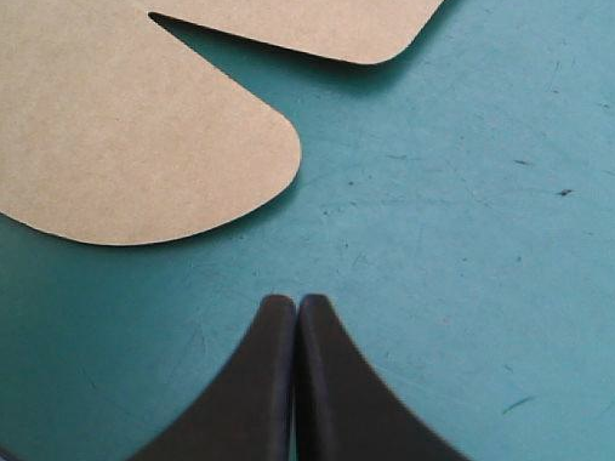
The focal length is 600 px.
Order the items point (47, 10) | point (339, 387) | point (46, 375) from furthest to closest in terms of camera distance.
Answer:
point (47, 10) > point (46, 375) > point (339, 387)

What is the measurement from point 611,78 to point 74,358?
0.751 ft

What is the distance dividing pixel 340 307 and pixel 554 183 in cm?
9.4

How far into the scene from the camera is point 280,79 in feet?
0.780

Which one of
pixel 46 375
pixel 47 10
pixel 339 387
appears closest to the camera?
pixel 339 387

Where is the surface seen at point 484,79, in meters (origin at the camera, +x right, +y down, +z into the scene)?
(0.071, -0.061, 0.239)

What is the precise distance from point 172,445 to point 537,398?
0.559ft

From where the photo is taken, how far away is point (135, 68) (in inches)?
9.33

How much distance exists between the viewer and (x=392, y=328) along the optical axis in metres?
0.215

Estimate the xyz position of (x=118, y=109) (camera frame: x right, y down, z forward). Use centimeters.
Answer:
(-7.5, -4.8, 23.2)

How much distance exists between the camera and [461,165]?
23.0 cm

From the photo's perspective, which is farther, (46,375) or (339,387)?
(46,375)

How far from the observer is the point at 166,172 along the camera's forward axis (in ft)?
0.738

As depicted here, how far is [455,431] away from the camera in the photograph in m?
0.208

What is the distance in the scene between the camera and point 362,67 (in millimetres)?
241

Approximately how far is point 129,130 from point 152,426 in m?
0.108

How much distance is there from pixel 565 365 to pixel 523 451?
0.032 meters

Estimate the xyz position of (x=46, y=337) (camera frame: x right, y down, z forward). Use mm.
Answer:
(-91, 37, 212)

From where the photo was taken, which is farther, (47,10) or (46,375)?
(47,10)

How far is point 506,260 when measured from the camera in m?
0.222

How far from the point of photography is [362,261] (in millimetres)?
221

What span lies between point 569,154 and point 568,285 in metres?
0.050
